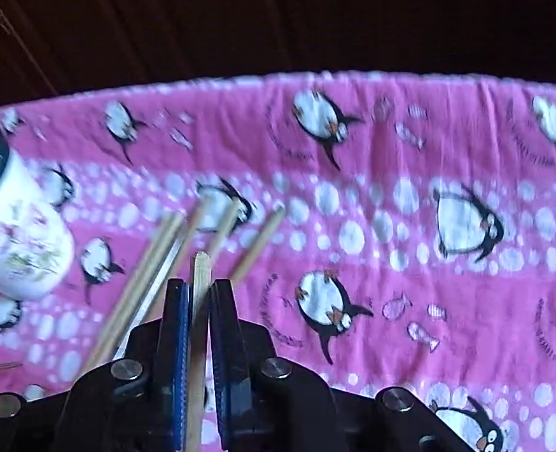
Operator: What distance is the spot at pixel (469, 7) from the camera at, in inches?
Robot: 28.0 inches
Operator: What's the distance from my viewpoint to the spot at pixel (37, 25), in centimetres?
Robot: 81.2 centimetres
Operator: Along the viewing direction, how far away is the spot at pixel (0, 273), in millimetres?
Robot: 253 millimetres
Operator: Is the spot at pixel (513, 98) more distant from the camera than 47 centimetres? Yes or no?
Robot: No
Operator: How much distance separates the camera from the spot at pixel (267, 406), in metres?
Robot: 0.078 metres
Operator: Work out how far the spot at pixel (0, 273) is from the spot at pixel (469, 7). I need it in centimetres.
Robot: 96.3 centimetres
